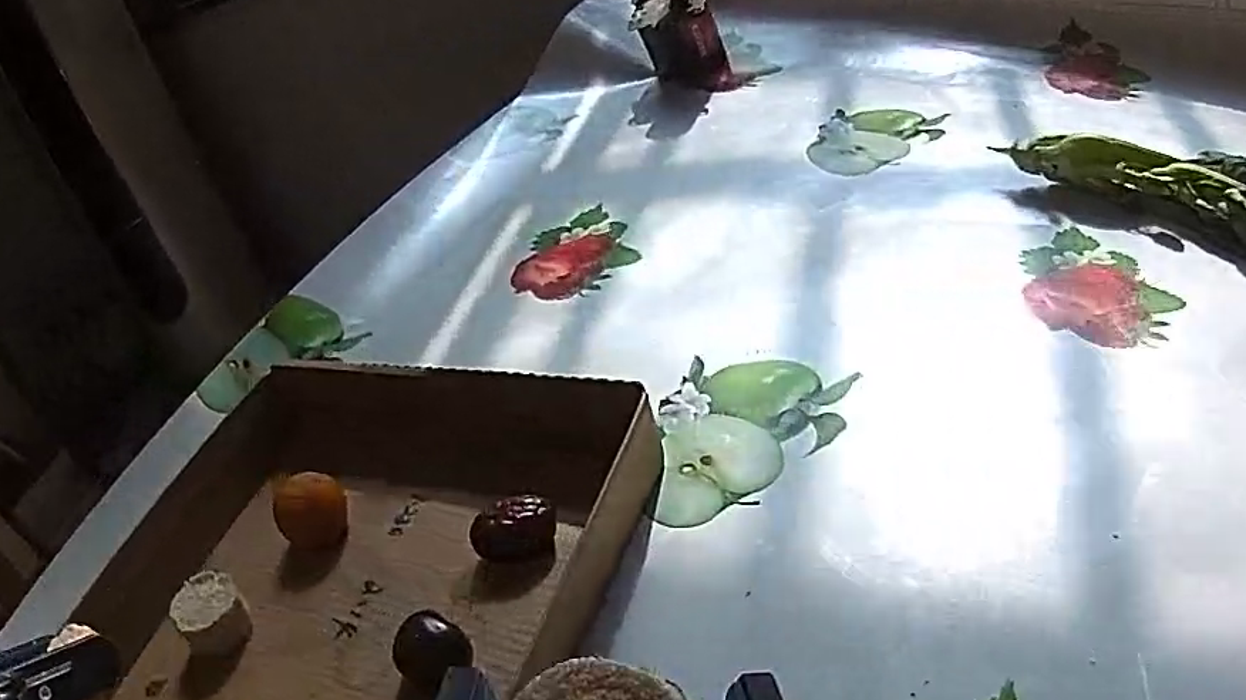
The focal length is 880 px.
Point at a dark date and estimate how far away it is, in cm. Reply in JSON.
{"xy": [515, 527], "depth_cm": 30.5}
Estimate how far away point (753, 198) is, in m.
0.453
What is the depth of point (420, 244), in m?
0.511
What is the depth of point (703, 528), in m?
0.303
